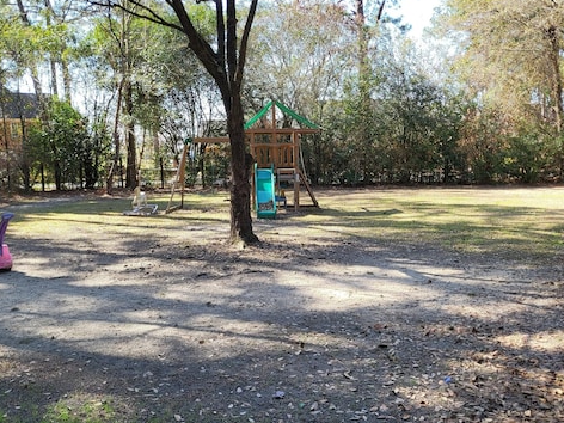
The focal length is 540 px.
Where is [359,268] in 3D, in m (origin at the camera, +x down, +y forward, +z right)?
(0.72, 6.85, 0.98)

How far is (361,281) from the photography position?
6.20 metres

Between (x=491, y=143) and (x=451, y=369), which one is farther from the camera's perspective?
(x=491, y=143)

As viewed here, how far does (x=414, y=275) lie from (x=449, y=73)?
20.7m

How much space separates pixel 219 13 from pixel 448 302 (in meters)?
5.48

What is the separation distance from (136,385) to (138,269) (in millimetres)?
3751

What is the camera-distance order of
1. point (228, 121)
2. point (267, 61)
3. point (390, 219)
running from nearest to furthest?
point (228, 121) < point (390, 219) < point (267, 61)

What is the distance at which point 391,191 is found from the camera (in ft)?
64.9

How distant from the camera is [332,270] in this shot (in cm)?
676

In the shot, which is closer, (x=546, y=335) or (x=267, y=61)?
(x=546, y=335)

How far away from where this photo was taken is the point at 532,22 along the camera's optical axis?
2217 cm

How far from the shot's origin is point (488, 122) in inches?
870

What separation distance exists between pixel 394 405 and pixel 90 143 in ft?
66.9

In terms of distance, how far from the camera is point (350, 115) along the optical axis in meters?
21.4

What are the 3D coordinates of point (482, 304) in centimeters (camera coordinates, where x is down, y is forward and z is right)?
(89, 515, 192)

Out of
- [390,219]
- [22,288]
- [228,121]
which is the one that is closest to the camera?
[22,288]

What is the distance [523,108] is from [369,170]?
27.4 ft

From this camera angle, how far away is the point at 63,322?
4763 millimetres

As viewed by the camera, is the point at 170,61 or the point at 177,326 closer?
the point at 177,326

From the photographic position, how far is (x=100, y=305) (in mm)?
5306

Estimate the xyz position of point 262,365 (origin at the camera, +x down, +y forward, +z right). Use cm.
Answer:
(108, 374, -14)

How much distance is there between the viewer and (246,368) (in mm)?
3683

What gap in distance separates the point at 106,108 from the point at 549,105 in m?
21.4
